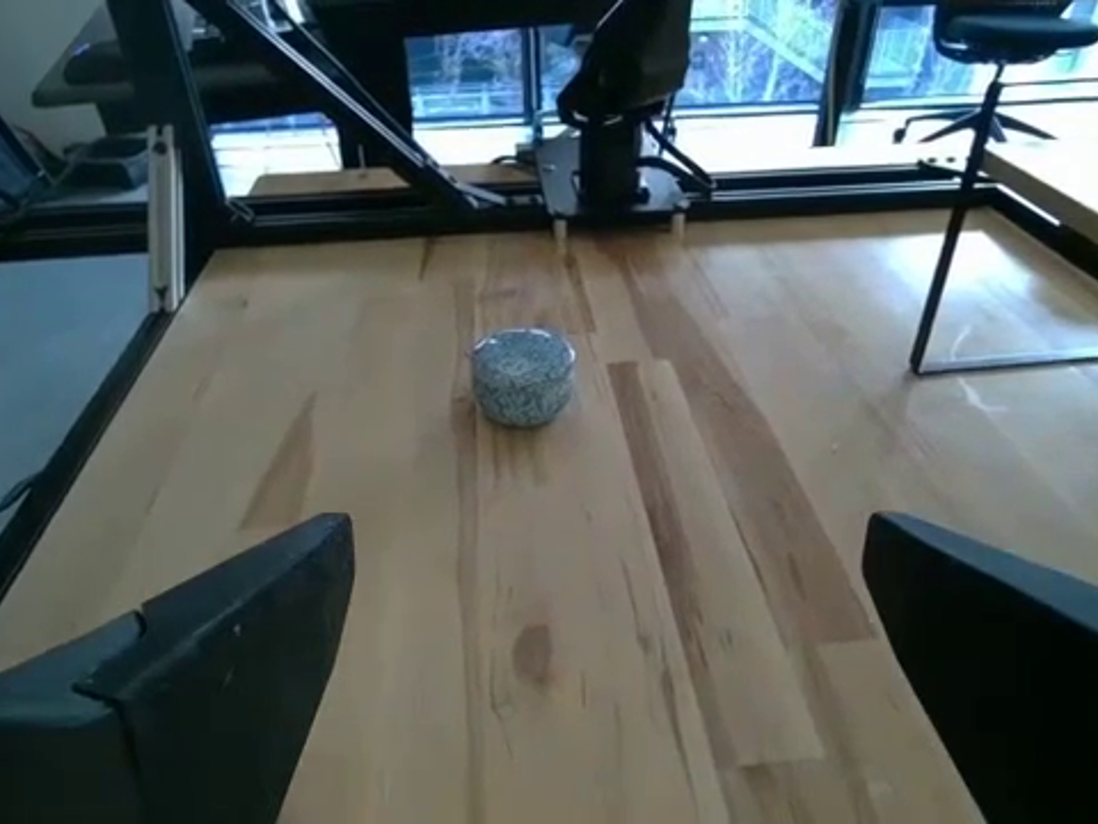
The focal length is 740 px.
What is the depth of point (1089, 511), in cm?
38.5
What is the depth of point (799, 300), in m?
0.566
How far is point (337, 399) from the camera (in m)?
0.475
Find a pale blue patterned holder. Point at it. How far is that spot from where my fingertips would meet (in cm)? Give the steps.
Where the fingertips would meet: pixel (626, 541), depth: about 10.9 cm
Pale blue patterned holder: pixel (522, 355), depth: about 44.2 cm
Forward = object depth - fingertip depth = 44.2 - 10.9 = 33.3 cm
Right of the fingertips: about -3.0 cm
Down from the fingertips: about -5.4 cm
Total distance = sqrt(forward^2 + right^2 + down^2) = sqrt(33.3^2 + (-3.0)^2 + (-5.4)^2) = 33.9 cm
